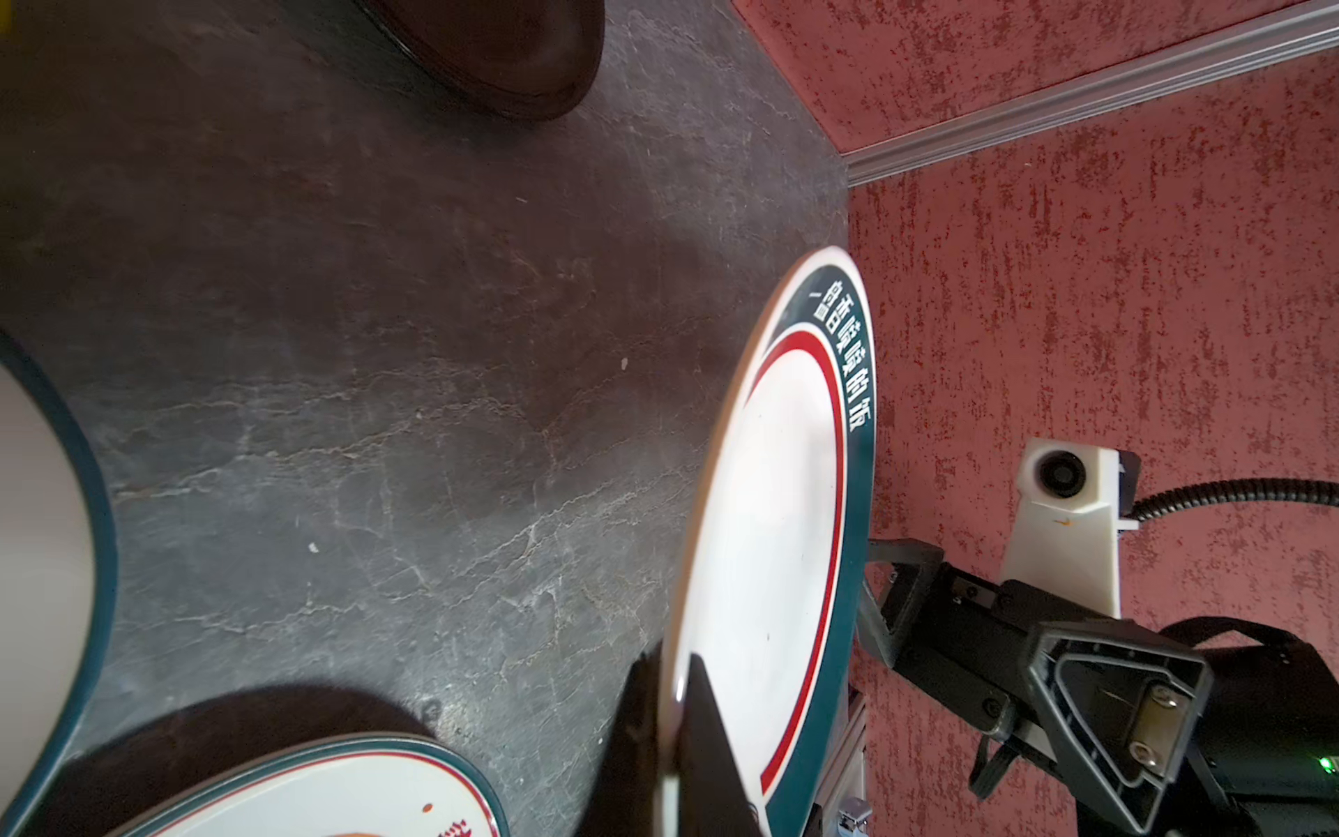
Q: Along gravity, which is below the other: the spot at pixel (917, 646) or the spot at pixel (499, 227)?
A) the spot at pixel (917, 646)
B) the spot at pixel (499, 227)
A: B)
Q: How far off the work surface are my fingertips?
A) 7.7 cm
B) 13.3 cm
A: B)
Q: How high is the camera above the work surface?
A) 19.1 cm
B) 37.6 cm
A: A)
